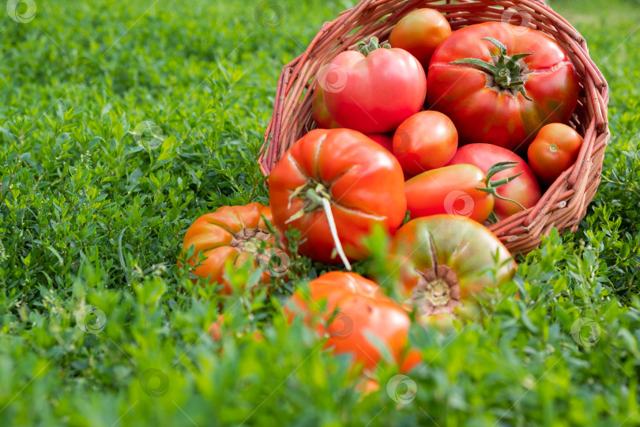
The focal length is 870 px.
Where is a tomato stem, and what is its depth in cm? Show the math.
Location: (502, 68)
Opposite edges: (458, 59), (532, 100)
Span in pixels = sqrt((532 - 458)^2 + (100 - 59)^2) = 85 px
Actual span ≈ 6.0 cm
Depth = focal length * actual span / span in pixels = 870 * 6.0 / 85 = 61.4 cm
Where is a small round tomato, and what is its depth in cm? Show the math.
Location: (336, 192)
Opposite edges: (269, 197), (403, 187)
Span in pixels = sqrt((403 - 269)^2 + (197 - 187)^2) = 134 px
Actual span ≈ 8.2 cm
Depth = focal length * actual span / span in pixels = 870 * 8.2 / 134 = 53.2 cm
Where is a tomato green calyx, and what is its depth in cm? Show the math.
Location: (317, 202)
Opposite edges: (303, 184), (350, 270)
Span in pixels = sqrt((350 - 303)^2 + (270 - 184)^2) = 98 px
Actual span ≈ 6.0 cm
Depth = focal length * actual span / span in pixels = 870 * 6.0 / 98 = 53.3 cm
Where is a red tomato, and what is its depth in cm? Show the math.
Location: (498, 93)
Opposite edges: (429, 76), (576, 92)
Span in pixels = sqrt((576 - 429)^2 + (92 - 76)^2) = 148 px
Actual span ≈ 10.7 cm
Depth = focal length * actual span / span in pixels = 870 * 10.7 / 148 = 62.9 cm
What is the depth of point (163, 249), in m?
0.582
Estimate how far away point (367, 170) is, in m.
0.523
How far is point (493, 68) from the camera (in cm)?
61.6
